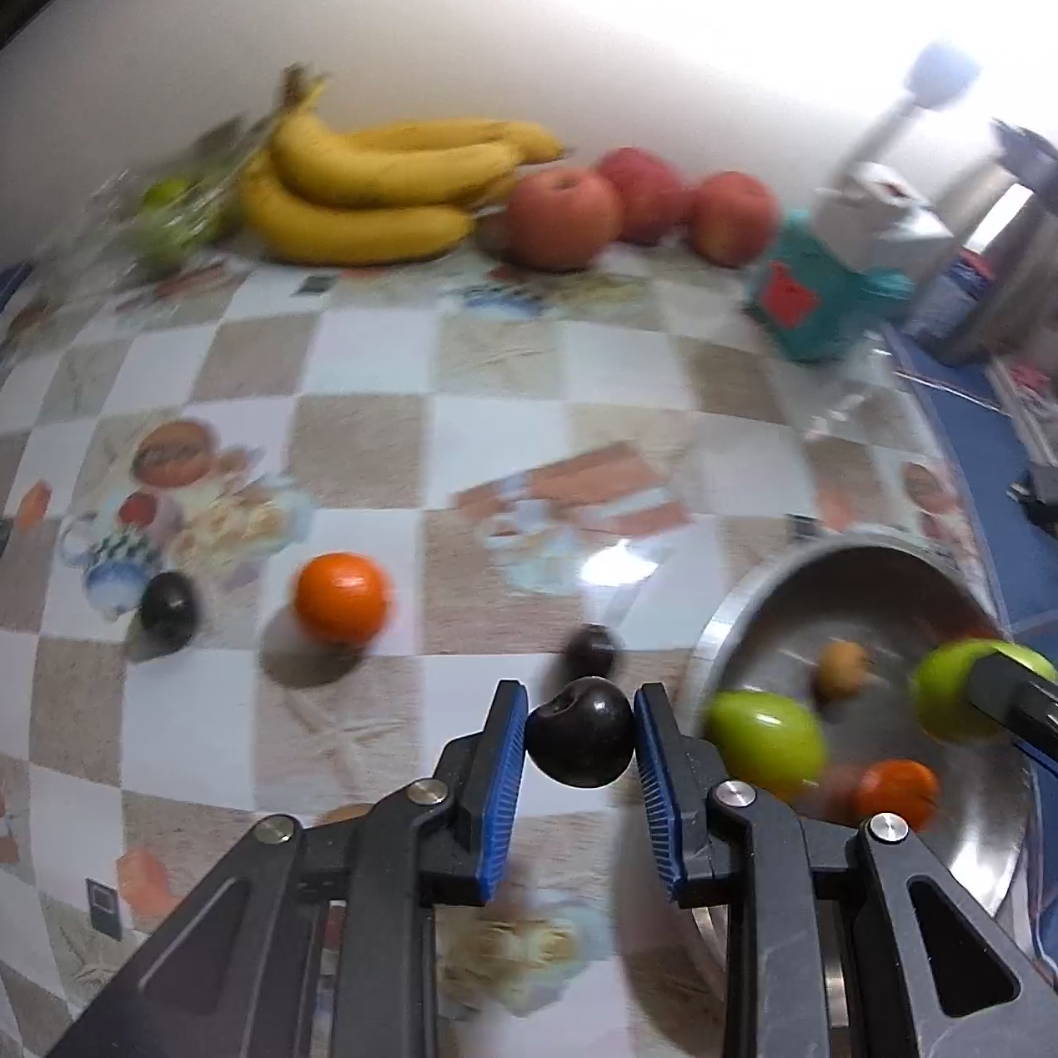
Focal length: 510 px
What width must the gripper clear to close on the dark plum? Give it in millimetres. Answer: About 27 millimetres
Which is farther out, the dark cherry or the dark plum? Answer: The dark cherry
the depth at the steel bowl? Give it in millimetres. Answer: About 182 millimetres
